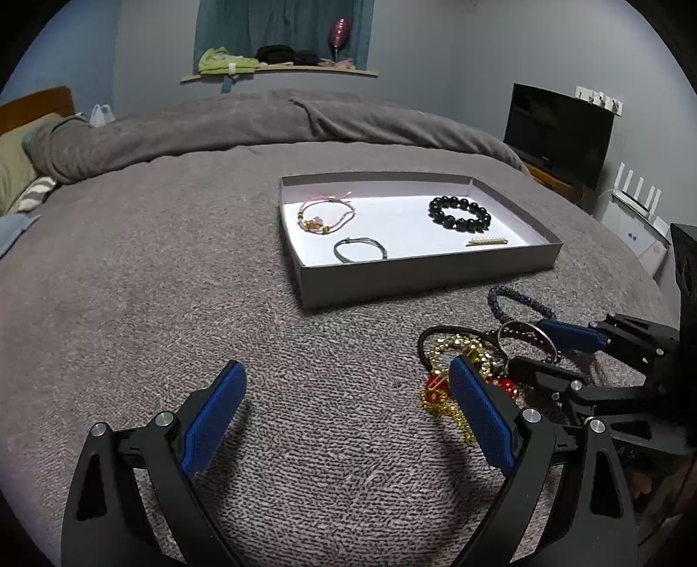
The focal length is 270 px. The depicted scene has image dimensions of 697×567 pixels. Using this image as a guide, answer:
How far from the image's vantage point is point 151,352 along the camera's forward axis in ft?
0.459

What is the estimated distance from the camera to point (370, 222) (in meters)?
0.286

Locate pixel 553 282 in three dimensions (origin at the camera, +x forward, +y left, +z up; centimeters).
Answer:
(22.5, -21.8, 0.6)

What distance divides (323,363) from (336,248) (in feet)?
0.399

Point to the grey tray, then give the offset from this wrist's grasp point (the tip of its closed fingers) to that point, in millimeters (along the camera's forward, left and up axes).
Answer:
[427,271], offset (57, -57, 47)

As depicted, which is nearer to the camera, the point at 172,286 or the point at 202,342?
the point at 202,342

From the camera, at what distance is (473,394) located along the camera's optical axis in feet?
0.281

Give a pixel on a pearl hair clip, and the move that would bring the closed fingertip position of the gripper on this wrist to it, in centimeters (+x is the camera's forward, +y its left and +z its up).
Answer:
[487,241], offset (14.1, -15.7, 8.7)

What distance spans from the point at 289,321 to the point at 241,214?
0.185 metres

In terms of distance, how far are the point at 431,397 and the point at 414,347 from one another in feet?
0.123

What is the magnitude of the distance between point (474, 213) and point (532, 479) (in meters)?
0.350

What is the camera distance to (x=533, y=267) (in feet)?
0.766

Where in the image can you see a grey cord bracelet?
[359, 249]

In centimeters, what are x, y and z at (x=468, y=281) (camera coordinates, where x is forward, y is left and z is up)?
(21.0, -10.1, 0.6)

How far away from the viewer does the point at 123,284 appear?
186 mm

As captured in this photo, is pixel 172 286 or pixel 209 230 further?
pixel 209 230

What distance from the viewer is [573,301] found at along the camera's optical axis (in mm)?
200

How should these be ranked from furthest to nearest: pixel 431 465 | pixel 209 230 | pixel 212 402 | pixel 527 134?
pixel 527 134, pixel 209 230, pixel 431 465, pixel 212 402

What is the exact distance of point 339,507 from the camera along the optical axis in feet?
0.277

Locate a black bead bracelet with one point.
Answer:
(459, 214)

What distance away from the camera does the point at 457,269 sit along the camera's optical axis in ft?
0.644

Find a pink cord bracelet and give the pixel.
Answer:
(324, 215)

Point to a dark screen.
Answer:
[557,130]
